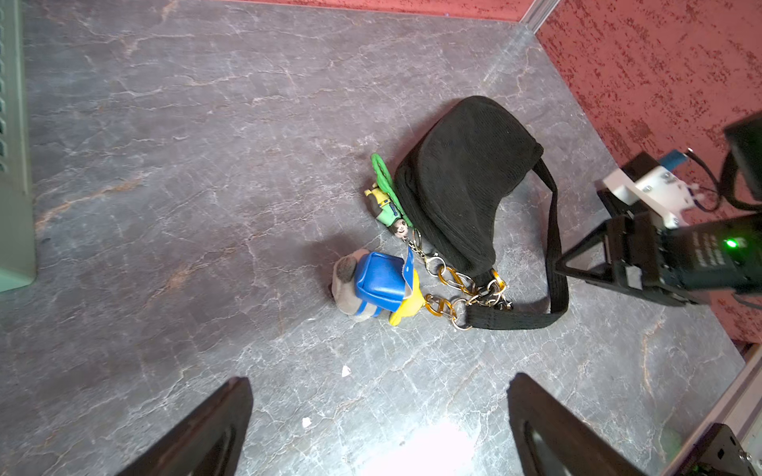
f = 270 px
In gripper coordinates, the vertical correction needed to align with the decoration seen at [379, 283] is 4 cm down.
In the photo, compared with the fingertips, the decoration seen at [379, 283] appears higher.
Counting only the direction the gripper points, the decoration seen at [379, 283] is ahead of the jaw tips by 12 cm.
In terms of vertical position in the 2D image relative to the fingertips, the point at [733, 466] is further down.
